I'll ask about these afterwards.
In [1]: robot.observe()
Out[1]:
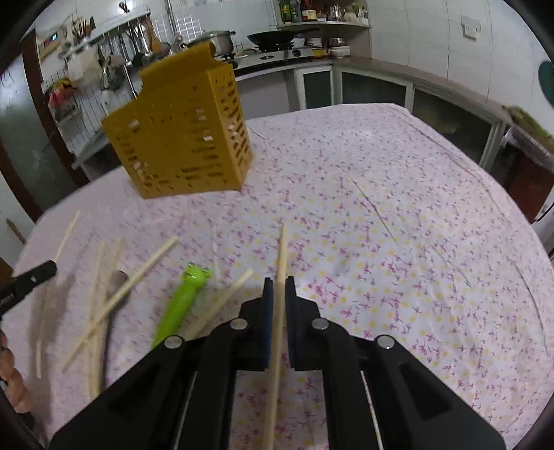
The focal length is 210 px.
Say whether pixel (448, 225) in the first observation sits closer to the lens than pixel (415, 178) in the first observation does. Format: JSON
{"result": true}

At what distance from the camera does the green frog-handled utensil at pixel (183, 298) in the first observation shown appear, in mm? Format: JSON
{"result_mm": 141}

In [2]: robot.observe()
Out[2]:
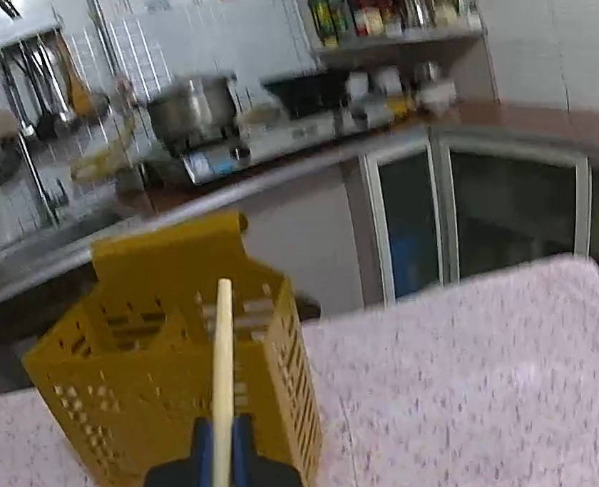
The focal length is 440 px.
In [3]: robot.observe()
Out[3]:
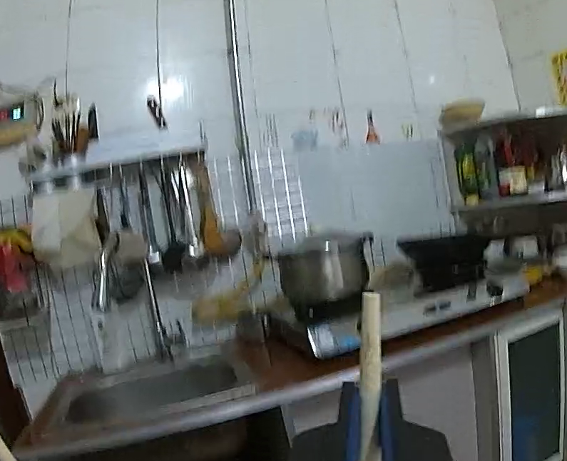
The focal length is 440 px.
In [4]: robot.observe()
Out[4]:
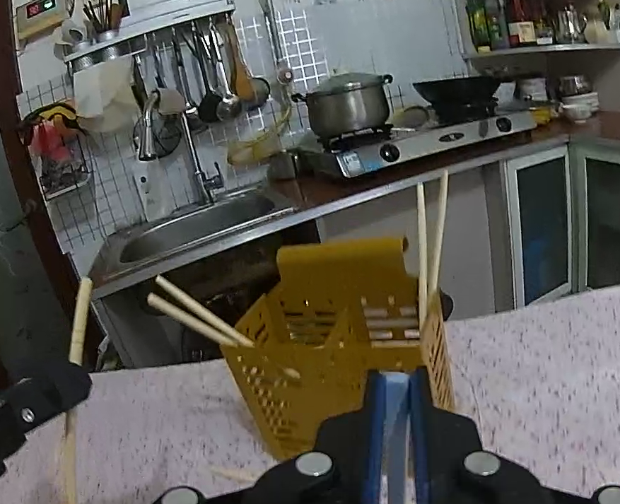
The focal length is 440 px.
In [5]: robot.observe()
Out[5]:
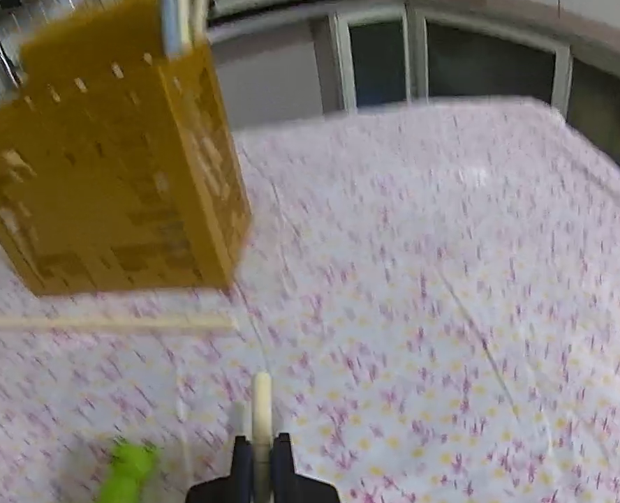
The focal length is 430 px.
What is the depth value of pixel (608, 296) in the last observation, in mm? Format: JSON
{"result_mm": 203}

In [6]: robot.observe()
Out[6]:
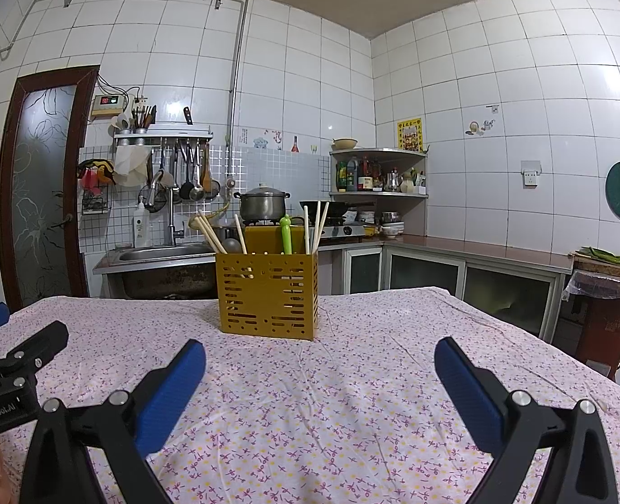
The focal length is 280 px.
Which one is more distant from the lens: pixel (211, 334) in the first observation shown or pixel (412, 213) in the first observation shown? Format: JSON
{"result": "pixel (412, 213) in the first observation shown"}

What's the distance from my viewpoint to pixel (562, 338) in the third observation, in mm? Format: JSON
{"result_mm": 1128}

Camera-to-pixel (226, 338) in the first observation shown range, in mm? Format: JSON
{"result_mm": 70}

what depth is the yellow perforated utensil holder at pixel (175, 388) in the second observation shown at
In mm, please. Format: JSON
{"result_mm": 199}

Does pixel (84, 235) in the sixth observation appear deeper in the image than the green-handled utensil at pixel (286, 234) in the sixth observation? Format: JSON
{"result": true}

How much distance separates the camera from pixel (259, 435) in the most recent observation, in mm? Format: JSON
{"result_mm": 206}

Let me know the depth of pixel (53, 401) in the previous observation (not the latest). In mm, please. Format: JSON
{"result_mm": 189}

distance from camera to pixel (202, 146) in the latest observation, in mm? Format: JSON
{"result_mm": 1465}

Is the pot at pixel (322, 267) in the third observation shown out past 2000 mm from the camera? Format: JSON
{"result": false}

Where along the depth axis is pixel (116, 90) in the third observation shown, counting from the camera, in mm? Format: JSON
{"result_mm": 1376}

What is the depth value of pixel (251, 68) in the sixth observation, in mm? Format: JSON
{"result_mm": 1609}

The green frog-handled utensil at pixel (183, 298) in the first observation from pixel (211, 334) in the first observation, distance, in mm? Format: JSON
{"result_mm": 83}

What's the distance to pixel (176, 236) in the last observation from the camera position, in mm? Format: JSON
{"result_mm": 1382}

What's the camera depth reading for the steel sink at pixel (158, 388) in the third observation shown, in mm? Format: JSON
{"result_mm": 1041}

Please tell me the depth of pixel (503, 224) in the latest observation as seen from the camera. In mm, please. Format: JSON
{"result_mm": 1491}

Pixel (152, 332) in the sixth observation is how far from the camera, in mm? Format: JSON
{"result_mm": 399}

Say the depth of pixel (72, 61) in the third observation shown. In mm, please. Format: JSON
{"result_mm": 1330}

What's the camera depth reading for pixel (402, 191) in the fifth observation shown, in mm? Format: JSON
{"result_mm": 291}

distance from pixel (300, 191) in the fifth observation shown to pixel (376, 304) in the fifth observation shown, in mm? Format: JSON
{"result_mm": 118}

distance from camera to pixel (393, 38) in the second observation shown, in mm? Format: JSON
{"result_mm": 1559}

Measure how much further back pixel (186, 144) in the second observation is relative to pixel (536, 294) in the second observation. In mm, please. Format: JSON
{"result_mm": 788}

